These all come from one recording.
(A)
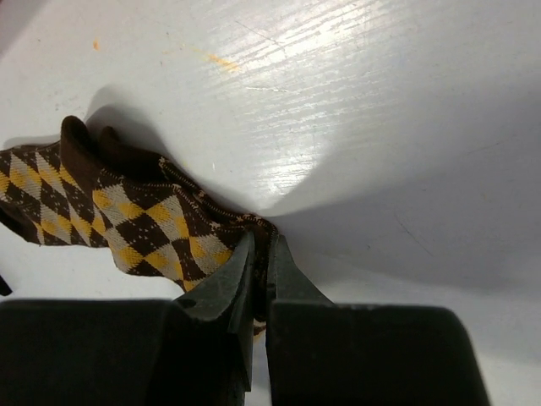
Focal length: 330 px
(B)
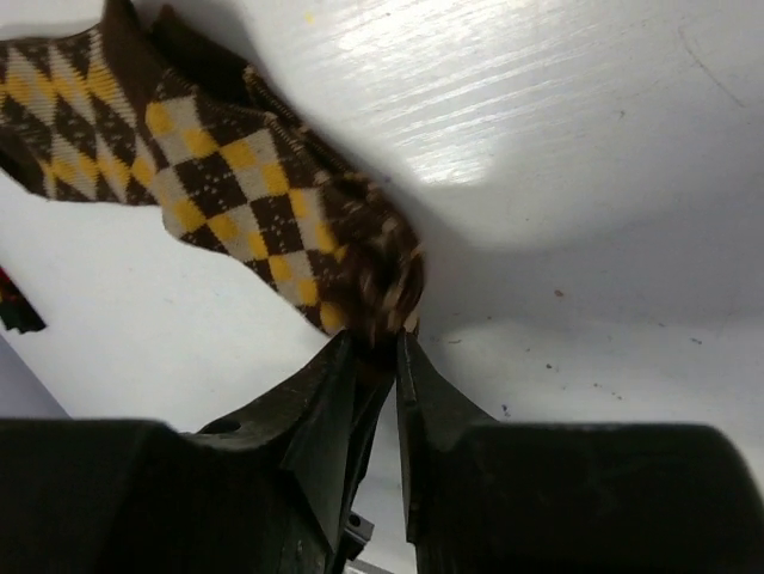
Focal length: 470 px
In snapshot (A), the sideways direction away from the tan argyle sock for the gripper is right.
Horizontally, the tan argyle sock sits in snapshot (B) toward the left.
